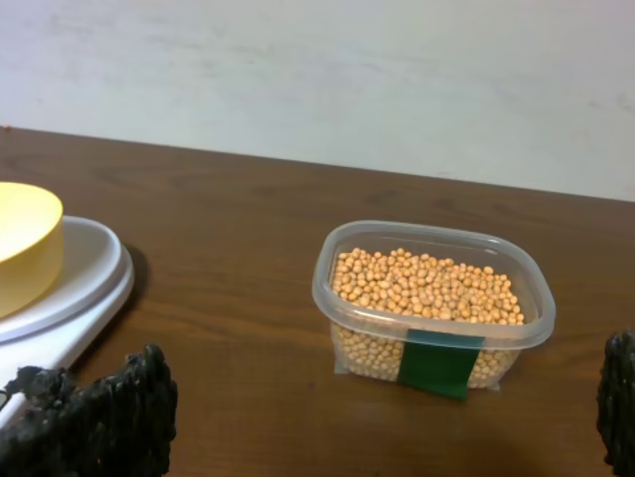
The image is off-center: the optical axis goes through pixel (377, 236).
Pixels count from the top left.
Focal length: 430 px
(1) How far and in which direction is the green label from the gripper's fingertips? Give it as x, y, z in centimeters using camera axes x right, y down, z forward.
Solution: [3.9, 5.2, 18.5]
